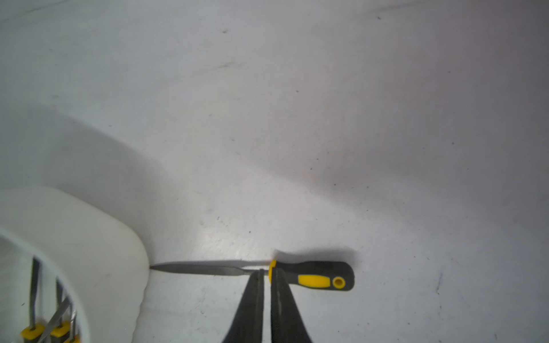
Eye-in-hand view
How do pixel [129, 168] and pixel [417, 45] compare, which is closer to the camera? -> pixel [417, 45]
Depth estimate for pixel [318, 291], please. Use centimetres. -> 15.7
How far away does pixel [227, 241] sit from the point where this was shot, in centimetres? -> 16.4
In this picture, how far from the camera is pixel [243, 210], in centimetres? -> 15.8
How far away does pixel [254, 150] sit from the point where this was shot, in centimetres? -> 15.2
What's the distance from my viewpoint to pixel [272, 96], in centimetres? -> 14.6
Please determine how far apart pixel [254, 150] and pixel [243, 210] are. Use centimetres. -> 4.7
